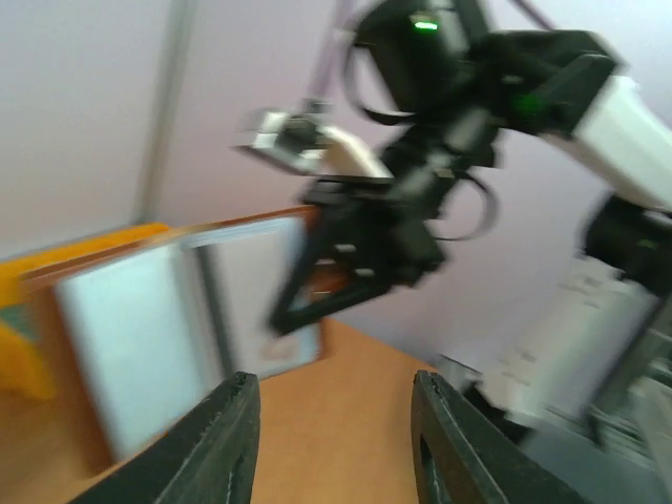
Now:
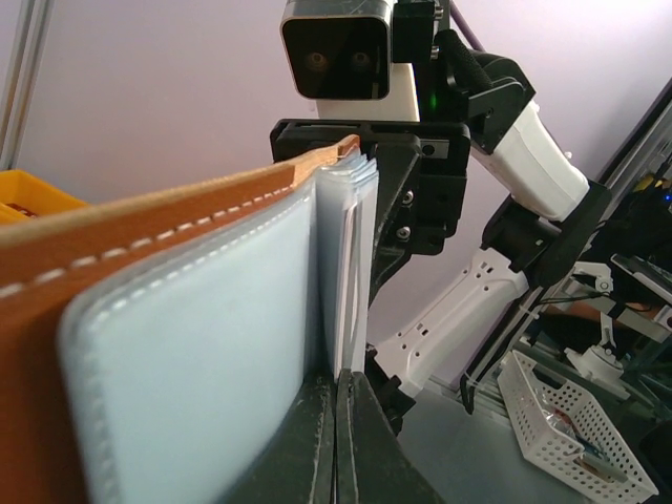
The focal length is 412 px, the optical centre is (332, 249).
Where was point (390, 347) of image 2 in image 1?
[503, 376]
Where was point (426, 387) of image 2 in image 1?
[547, 420]
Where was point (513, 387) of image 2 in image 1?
[654, 423]
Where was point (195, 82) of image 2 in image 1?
hidden
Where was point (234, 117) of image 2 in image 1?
hidden
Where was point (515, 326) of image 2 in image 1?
[648, 352]
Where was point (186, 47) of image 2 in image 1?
[287, 101]
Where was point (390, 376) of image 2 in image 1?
[505, 406]
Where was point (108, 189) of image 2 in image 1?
hidden
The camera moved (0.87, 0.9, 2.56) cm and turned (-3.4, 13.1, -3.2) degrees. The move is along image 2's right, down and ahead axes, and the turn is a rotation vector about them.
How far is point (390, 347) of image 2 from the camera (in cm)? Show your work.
Match in image 1: (503, 376)
Lens distortion: small
Corrected for the turn = (503, 376) rotated by (3.4, -13.1, 3.2) degrees = (393, 349)
Shift in x = 393 - 390 = 3 px, too small to triangulate
Depth: about 49.0 cm
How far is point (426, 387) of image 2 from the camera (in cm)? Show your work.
Match in image 1: (547, 420)
Lens distortion: small
Corrected for the turn = (547, 420) rotated by (3.4, -13.1, 3.2) degrees = (427, 387)
Shift in x = 427 - 426 = 1 px, too small to triangulate
Depth: about 79.2 cm
